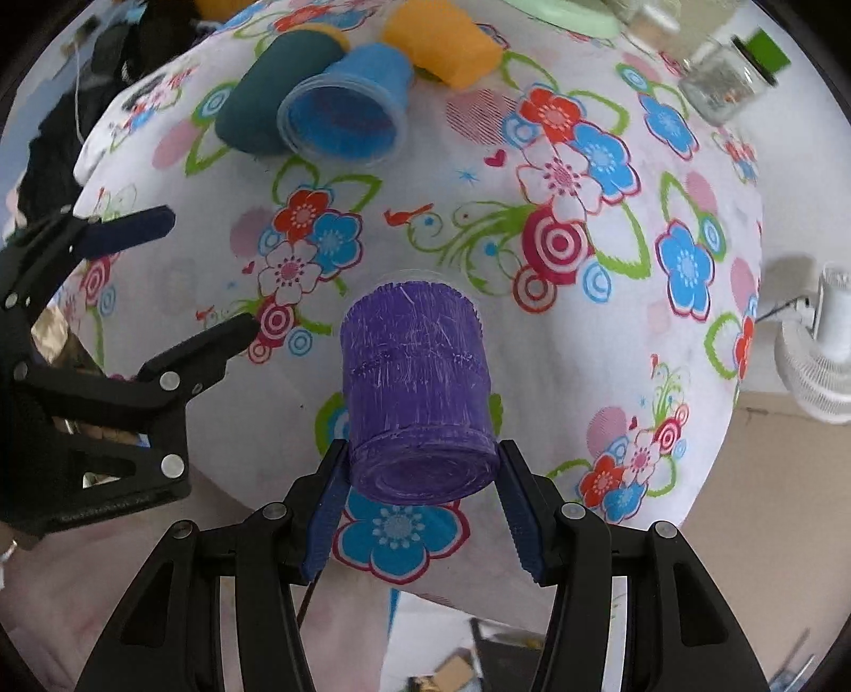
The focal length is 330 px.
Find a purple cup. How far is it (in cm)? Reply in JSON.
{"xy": [415, 366], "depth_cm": 10.8}
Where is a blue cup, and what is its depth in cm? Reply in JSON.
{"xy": [347, 114], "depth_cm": 17.3}
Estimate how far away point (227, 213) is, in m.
0.185
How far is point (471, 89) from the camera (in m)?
0.189
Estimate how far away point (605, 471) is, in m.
0.196
